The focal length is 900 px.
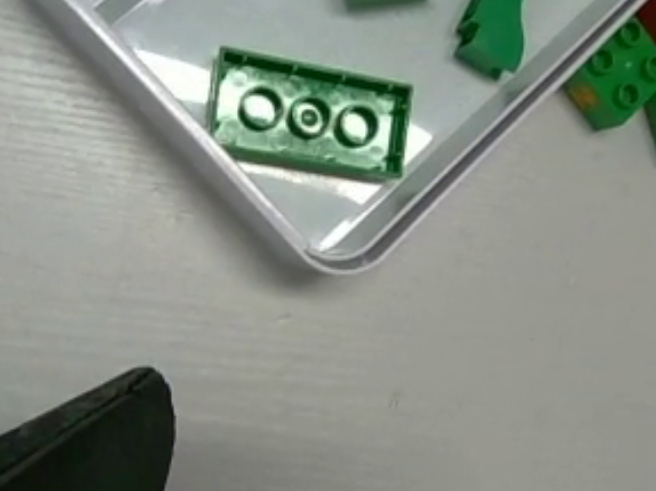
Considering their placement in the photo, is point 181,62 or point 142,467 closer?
point 142,467

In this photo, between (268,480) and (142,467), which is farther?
(268,480)

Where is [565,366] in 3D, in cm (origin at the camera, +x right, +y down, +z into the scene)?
(9.1, 4.6, 33.5)

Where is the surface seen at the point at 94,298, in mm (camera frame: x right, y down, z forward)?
(-73, 17, 296)

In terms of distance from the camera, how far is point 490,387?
12.90 inches

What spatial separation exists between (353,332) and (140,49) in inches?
4.55

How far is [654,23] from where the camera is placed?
1.076ft

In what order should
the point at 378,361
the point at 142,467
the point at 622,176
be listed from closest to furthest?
the point at 142,467, the point at 378,361, the point at 622,176

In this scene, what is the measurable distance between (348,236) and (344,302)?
0.97 inches

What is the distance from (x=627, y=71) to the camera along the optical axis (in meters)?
0.322

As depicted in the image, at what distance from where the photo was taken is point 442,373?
323 mm

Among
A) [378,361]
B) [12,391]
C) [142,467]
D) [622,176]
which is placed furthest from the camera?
[622,176]

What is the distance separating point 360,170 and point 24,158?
0.341 ft

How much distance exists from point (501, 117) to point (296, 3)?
0.261 ft

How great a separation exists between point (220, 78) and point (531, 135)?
11.8 cm

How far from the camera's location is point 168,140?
0.302 m

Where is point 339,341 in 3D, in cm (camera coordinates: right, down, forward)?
(0.5, 3.4, 31.5)

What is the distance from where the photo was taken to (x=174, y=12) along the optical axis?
0.297 metres

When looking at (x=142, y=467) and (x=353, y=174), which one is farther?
(x=353, y=174)

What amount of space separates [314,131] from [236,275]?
0.054 m

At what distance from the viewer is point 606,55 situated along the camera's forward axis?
1.043 feet

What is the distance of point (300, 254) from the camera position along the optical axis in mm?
269

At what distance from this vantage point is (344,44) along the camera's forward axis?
31.1 cm
